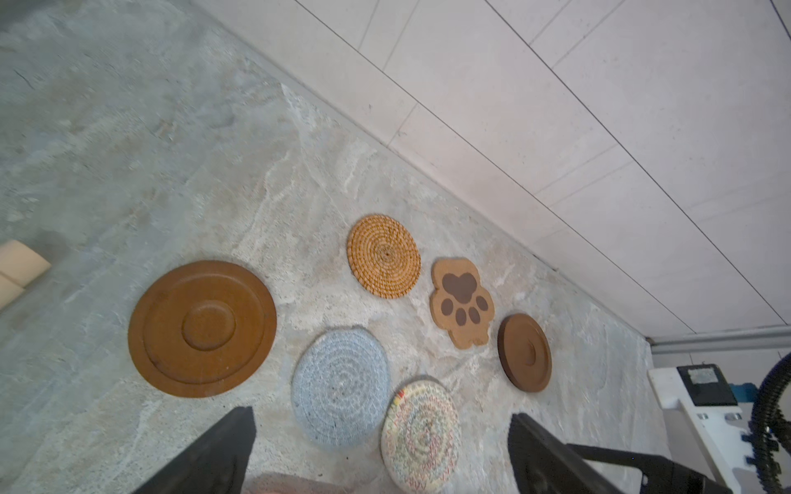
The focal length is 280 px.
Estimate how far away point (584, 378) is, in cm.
49.4
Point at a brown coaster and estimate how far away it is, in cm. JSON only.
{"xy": [204, 318], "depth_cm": 24.7}
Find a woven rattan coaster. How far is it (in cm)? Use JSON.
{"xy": [383, 252], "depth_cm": 35.9}
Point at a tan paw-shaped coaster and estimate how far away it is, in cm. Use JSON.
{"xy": [462, 306], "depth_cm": 39.6}
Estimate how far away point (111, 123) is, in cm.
26.3
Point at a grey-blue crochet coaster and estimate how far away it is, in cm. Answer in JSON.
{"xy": [342, 376], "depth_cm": 28.6}
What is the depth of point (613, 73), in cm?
30.4
